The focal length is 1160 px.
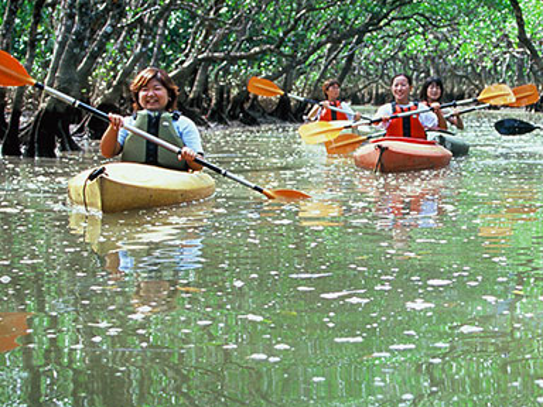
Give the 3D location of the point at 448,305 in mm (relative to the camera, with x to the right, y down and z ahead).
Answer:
(814, 471, 5280)

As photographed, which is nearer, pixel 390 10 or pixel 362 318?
pixel 362 318

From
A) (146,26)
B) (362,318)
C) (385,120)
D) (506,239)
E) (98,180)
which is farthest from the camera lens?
(146,26)

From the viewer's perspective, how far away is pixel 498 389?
385cm

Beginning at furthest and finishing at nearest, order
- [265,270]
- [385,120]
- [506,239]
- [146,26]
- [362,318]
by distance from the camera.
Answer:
1. [146,26]
2. [385,120]
3. [506,239]
4. [265,270]
5. [362,318]

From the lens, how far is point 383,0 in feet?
106

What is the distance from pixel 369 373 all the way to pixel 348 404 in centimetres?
39

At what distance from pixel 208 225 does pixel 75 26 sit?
911cm

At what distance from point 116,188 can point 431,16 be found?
106 ft

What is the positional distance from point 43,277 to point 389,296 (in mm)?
1905

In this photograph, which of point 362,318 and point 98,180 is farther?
point 98,180

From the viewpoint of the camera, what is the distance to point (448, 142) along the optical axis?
17.8 m

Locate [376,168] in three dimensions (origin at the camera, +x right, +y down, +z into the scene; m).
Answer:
(1.32, -0.43, 14.41)

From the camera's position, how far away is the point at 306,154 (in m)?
19.4

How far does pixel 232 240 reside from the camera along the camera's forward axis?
25.5ft

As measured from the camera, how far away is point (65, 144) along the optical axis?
19.1 metres

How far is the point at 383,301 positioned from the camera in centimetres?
541

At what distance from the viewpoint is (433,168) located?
14962mm

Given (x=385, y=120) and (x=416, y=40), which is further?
(x=416, y=40)

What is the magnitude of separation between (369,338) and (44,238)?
380 centimetres

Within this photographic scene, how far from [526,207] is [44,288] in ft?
17.3

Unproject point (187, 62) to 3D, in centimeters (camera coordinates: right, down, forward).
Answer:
(-197, -331, 2742)

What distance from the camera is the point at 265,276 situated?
20.5 ft
